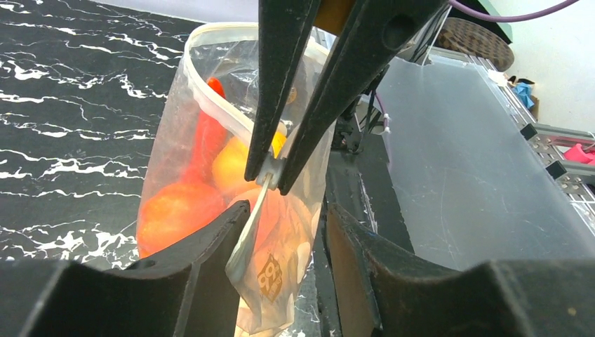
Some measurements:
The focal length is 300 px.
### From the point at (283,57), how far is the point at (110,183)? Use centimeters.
35.8 centimeters.

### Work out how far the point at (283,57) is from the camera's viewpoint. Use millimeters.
95 millimeters.

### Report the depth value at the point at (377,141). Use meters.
0.543 meters.

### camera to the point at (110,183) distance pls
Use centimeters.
37.2 centimeters.

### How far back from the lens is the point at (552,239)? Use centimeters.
50.8 centimeters.

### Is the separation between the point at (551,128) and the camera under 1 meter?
Yes.

